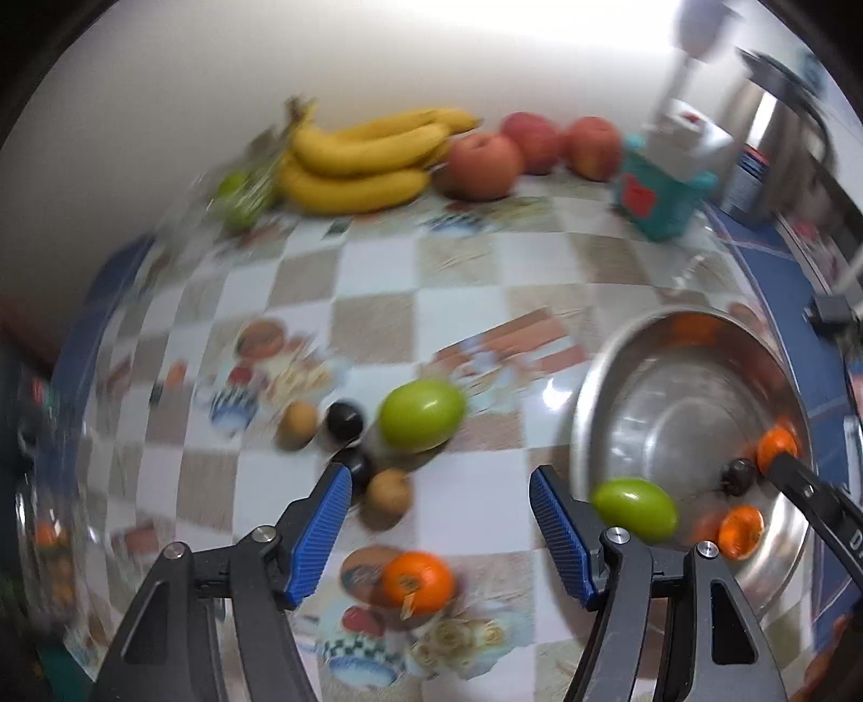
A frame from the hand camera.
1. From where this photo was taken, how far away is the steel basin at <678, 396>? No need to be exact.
19 centimetres
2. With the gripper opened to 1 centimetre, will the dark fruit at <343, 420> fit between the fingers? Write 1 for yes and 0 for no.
0
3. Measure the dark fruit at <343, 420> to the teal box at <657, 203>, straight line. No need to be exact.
32 centimetres
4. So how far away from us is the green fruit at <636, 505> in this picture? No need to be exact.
14 centimetres
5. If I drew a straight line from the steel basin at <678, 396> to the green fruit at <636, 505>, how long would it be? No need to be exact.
10 centimetres
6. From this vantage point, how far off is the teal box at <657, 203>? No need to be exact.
22 centimetres
